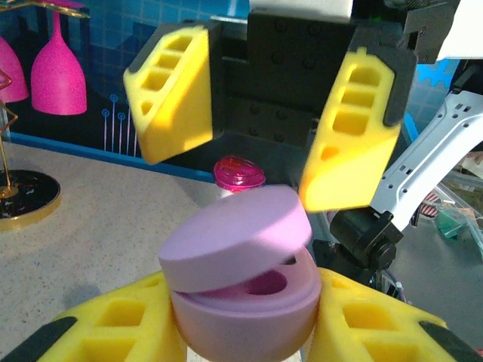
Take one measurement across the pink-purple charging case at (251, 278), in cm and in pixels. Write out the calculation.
True span ≈ 3.7 cm
Endpoints: (172, 300), (313, 262)
Span in the image = √((313 - 172)² + (300 - 262)²) = 146 px
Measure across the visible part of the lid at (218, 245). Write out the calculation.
True span ≈ 3.6 cm
Endpoints: (161, 268), (304, 211)
Span in the image = √((304 - 161)² + (268 - 211)²) = 154 px
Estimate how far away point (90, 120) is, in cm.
69.2
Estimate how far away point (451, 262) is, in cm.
60.9
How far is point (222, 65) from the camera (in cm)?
15.5
